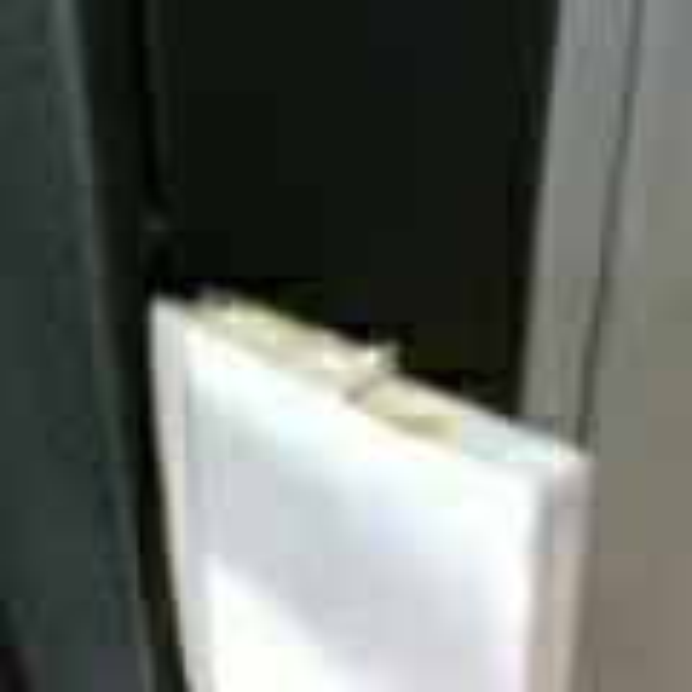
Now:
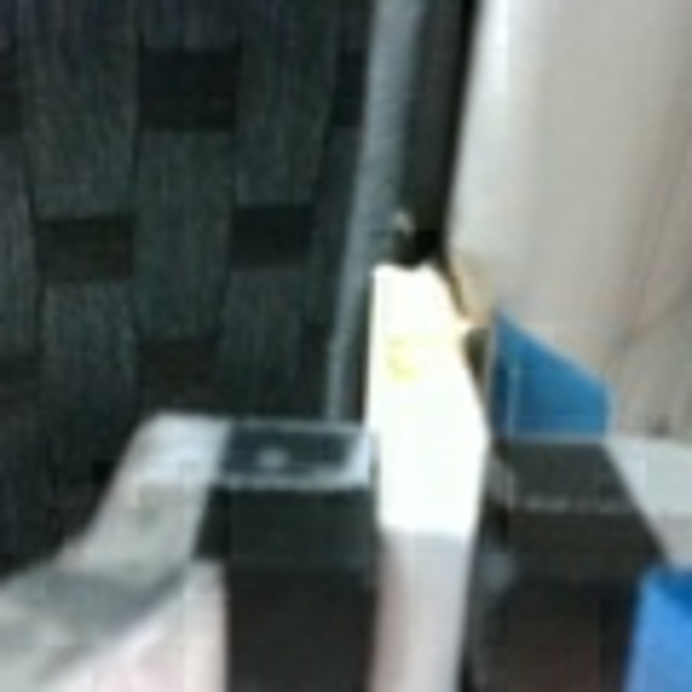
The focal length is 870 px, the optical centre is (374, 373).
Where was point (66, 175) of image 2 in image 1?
out of view
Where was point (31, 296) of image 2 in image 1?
out of view
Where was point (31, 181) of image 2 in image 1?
out of view
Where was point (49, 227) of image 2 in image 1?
out of view
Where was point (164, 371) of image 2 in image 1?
out of view
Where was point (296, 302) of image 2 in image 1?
out of view
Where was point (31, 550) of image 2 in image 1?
out of view
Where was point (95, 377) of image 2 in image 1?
out of view
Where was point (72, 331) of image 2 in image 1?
out of view
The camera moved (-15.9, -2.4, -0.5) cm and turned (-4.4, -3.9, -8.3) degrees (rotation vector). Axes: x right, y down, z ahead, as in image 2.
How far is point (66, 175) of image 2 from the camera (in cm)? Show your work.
In image 1: out of view, so can't triangulate
Depth ~ 30.9 cm
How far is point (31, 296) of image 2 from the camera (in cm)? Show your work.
In image 1: out of view, so can't triangulate
Depth ~ 33.2 cm
